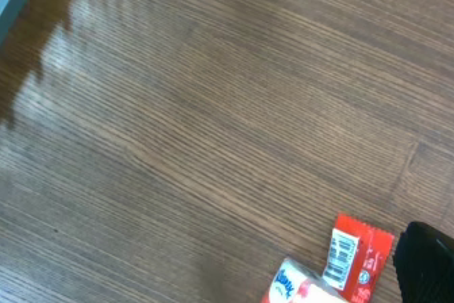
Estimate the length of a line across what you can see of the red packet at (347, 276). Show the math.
Real size ≈ 3.1 cm
Edge pixels: (327, 268), (373, 287)
Size in the image = sqrt((373 - 327)^2 + (287 - 268)^2) = 50 px
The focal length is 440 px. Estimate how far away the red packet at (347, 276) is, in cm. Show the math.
Depth = focal length * real size / size in the image = 440 * 3.1 / 50 = 27.3 cm
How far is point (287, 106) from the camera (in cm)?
28.6
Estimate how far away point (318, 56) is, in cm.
28.9
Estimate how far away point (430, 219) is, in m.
0.277
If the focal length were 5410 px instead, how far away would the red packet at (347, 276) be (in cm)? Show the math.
Depth = focal length * real size / size in the image = 5410 * 3.1 / 50 = 335.4 cm
